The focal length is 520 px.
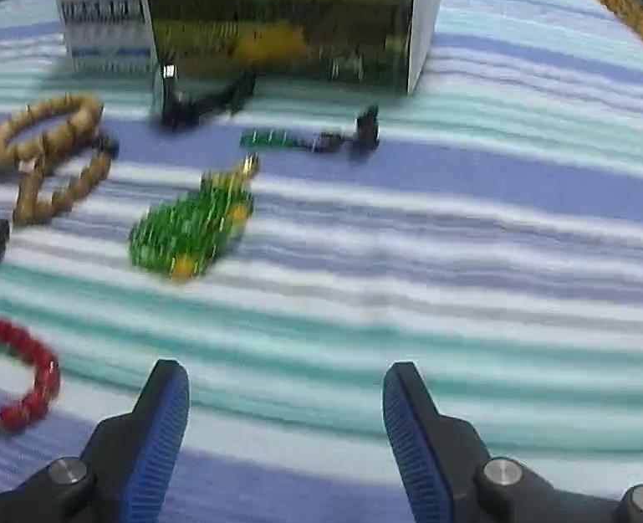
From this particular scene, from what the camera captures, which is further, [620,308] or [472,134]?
[472,134]

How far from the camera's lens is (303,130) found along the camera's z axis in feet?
0.970

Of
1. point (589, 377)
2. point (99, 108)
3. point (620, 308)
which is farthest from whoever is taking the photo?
point (99, 108)

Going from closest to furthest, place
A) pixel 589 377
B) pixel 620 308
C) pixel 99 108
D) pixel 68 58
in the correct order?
1. pixel 589 377
2. pixel 620 308
3. pixel 99 108
4. pixel 68 58

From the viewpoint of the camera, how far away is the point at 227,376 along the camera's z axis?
17.6 centimetres

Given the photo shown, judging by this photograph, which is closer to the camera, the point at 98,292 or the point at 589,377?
the point at 589,377

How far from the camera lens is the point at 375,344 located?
18.9 centimetres

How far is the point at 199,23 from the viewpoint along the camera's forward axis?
316 mm

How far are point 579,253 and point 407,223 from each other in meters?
0.085

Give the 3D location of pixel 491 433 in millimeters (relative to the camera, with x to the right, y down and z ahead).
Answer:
(58, 58, 161)

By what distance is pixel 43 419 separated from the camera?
0.157 m

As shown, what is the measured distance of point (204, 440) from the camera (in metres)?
0.158

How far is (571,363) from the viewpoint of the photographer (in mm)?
180

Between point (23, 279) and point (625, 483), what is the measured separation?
257 mm

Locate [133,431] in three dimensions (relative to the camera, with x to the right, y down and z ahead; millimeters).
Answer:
(-34, 32, 87)

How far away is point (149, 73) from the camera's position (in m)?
0.352

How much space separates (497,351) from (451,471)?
0.113 m

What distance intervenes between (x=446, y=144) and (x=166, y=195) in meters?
0.159

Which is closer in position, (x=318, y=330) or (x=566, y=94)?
(x=318, y=330)

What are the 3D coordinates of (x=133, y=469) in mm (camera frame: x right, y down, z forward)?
(-31, 36, 78)

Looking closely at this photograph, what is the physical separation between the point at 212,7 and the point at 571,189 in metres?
0.252

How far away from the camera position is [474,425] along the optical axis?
0.537 feet

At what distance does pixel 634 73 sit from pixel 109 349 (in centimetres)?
47.6
